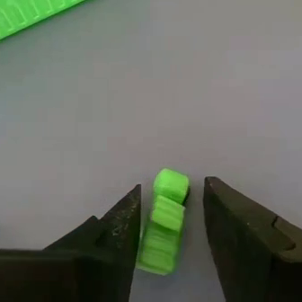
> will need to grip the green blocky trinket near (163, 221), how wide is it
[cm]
1.1 cm.
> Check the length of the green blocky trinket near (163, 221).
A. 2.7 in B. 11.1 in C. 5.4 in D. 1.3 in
D. 1.3 in
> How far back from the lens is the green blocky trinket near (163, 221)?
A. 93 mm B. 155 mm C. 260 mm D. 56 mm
A. 93 mm
